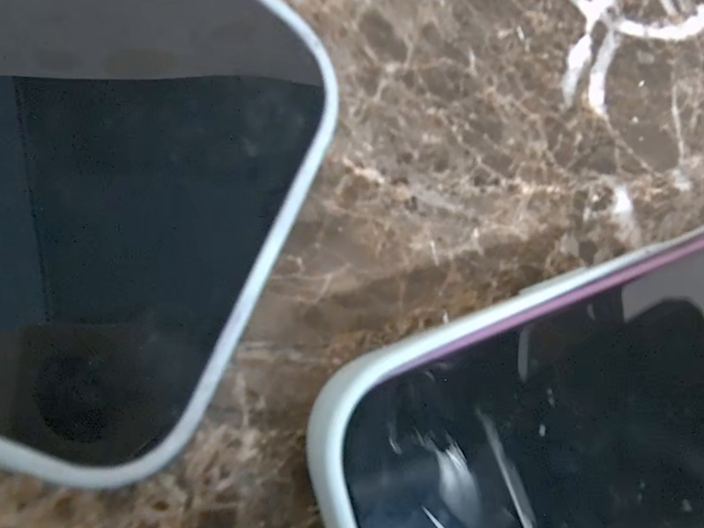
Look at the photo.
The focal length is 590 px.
> Using depth, how far is the point at <329, 307> from the point at <11, 316> (inches)? No need to be exact. Return JSON.
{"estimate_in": 2}
> Check whether the distance from the camera to the point at <34, 87> exceeds 2 inches. Return JSON.
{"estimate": true}
> What distance is the point at <11, 316> from the camera at (inches)? No need to be exact. Return JSON.
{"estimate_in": 3}
> Which of the point at <151, 417> or the point at <393, 26> is the shorter distance from the camera? Return JSON.
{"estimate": "point at <151, 417>"}
> How far away from the viewer does the point at <168, 337> sit (inches)? No need to be exact. Return JSON.
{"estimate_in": 3}
> Depth reading at the point at <329, 307> (inches)? No need to be exact. Return JSON.
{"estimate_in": 4}
> In this photo, does the point at <62, 361> lie less than 1.8 inches from the point the shot was taken from? Return JSON.
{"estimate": false}
> Tell me the distance between the point at <393, 26> and the point at <62, 361>. (Unit: inches) No need to be exact. Return JSON.
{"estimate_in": 3}
